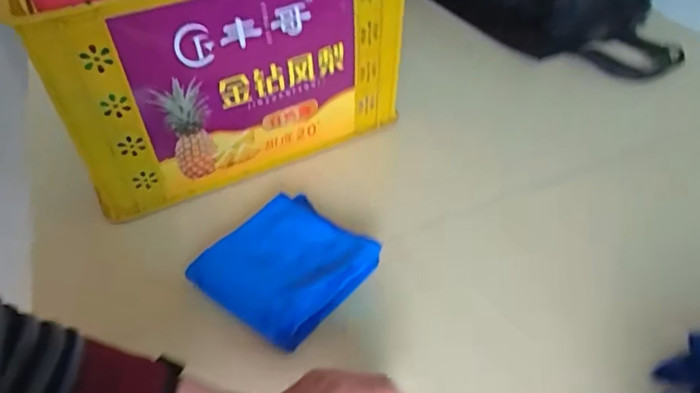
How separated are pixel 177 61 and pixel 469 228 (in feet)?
1.344

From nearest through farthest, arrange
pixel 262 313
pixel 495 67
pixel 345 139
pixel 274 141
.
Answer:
pixel 262 313
pixel 274 141
pixel 345 139
pixel 495 67

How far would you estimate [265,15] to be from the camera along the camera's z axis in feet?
1.961

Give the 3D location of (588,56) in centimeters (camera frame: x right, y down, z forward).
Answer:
(52.0, -30.5, 113.4)

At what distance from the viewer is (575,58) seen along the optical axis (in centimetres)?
109.6

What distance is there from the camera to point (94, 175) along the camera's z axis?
0.643 metres

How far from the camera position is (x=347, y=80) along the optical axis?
0.729 meters

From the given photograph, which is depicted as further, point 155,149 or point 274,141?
point 274,141

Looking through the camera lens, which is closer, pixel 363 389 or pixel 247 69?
pixel 363 389

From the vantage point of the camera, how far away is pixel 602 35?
113.8 cm

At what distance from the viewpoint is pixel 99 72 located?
1.801 ft

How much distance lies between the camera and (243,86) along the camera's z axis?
0.642 meters

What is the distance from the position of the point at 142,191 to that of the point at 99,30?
22.9 cm

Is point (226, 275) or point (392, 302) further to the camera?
point (392, 302)

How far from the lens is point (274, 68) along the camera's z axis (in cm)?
65.4

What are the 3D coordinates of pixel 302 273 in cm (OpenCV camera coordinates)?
(-5.2, 8.4, 56.8)

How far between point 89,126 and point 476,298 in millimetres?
507

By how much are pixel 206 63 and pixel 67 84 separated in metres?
0.148

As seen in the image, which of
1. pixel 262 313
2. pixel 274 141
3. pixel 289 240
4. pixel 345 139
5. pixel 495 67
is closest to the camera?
pixel 262 313

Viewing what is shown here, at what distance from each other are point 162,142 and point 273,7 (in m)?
0.212

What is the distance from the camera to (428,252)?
0.668 meters

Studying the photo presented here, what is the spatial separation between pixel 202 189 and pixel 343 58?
26.4 cm

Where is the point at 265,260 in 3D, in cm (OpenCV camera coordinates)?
(-9.6, 7.3, 58.9)
